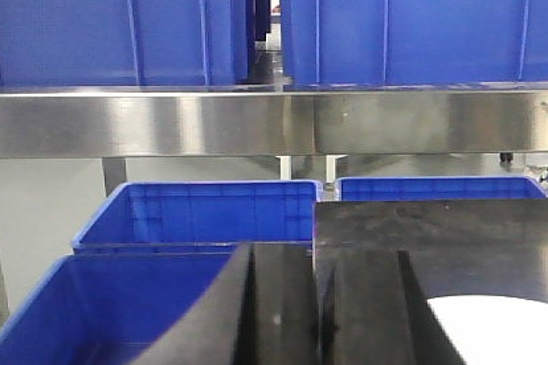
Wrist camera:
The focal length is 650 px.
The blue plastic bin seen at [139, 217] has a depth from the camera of 57.6 inches.
